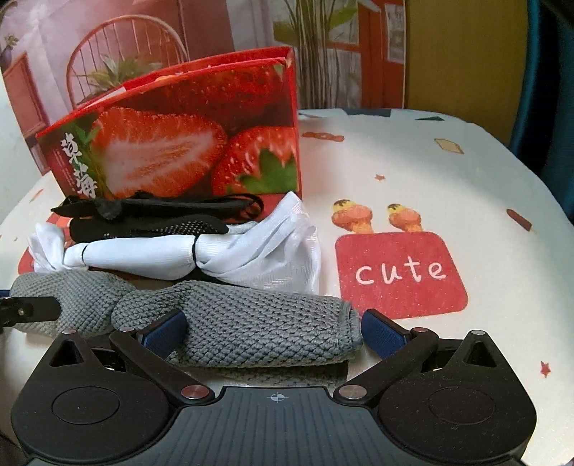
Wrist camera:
Between point (415, 256) and point (79, 166), the greater distance from the camera belongs to point (79, 166).
The z-distance from the camera to point (197, 93) is 18.6 cm.
Behind point (215, 352), at a greater camera distance, sits point (67, 133), by 9.0 cm.
The camera sees point (200, 369) at a depth of 13.3 cm.
The camera sees point (356, 268) at a depth of 18.6 cm.
The segment joining point (415, 256) and point (67, 133) has a length of 36.1 cm.
